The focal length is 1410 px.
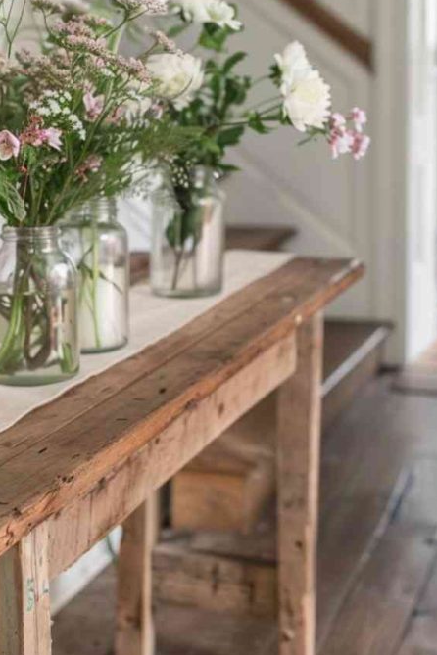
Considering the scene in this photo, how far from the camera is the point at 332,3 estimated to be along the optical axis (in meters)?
4.77

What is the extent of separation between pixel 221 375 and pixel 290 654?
95 centimetres

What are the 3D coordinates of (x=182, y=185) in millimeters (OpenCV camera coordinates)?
(-61, -242, 2398)

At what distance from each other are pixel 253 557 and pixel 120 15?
1274mm

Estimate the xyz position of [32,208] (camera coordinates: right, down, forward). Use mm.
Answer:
(-249, -161, 1886)

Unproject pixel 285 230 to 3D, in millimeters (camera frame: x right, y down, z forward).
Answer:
(233, -336, 4875)

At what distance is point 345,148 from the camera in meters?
2.18

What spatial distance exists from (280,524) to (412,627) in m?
0.49

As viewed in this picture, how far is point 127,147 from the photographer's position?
6.61 feet

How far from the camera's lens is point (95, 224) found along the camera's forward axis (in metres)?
2.08

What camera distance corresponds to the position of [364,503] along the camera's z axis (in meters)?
3.76

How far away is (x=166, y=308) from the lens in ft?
7.82

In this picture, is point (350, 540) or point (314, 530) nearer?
point (314, 530)

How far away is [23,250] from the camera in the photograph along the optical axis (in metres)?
1.88

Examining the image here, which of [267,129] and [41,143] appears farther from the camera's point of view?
[267,129]

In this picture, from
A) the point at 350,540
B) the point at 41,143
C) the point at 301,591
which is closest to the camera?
the point at 41,143

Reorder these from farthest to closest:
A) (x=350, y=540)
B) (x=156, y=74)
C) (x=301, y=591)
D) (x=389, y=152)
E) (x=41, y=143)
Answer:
(x=389, y=152) > (x=350, y=540) > (x=301, y=591) > (x=156, y=74) > (x=41, y=143)

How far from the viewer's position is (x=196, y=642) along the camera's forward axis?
2975 millimetres

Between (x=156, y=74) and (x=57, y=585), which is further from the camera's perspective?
(x=57, y=585)

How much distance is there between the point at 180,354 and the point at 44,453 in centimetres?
50

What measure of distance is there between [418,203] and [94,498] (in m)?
3.48

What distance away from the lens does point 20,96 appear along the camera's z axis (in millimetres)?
2042

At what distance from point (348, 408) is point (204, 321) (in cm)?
234
